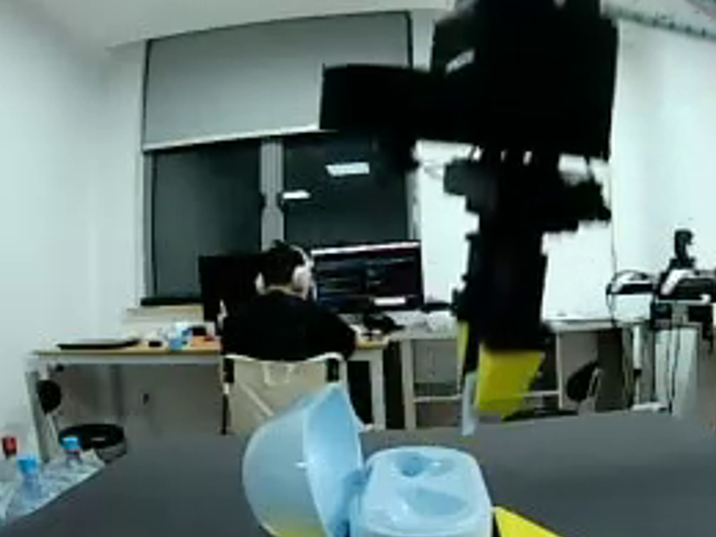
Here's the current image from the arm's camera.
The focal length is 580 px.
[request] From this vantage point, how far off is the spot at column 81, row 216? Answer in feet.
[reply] Somewhere near 9.6ft.
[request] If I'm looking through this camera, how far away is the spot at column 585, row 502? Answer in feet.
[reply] Estimated at 1.3ft.
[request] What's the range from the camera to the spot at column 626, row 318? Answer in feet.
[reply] 7.4ft, roughly.
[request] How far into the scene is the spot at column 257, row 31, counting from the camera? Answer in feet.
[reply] Maybe 10.1ft.
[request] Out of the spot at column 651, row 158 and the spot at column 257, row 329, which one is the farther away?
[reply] The spot at column 651, row 158.
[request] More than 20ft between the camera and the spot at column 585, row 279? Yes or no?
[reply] no
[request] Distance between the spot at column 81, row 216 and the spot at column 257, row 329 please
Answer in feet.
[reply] The distance is about 5.4ft.
